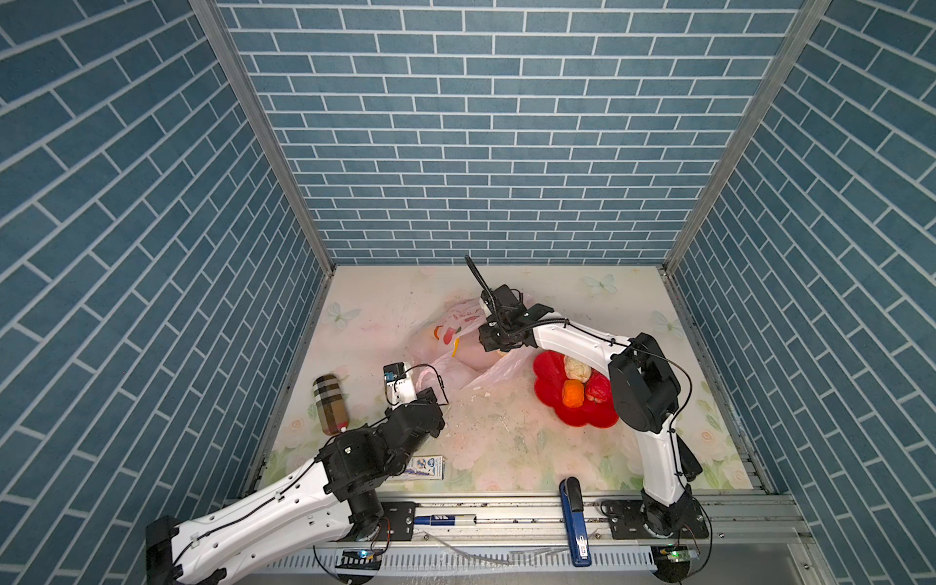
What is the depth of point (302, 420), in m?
0.891
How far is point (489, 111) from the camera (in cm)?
87.0
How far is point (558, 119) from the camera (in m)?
0.888
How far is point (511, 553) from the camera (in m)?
0.721
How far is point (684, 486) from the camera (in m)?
0.643
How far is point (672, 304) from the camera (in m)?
1.164
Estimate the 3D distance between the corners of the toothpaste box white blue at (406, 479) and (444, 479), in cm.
8.5
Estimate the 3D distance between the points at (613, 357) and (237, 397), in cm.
80.8
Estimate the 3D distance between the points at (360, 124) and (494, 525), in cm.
98.2
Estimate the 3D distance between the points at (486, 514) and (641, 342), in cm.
51.4
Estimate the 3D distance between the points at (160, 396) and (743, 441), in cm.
127.0
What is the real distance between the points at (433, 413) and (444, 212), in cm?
69.1
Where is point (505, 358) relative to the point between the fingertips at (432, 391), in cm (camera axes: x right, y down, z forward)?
15.7, -6.0, 5.8
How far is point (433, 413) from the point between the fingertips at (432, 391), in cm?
19.0
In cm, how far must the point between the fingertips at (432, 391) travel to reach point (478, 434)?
19.9
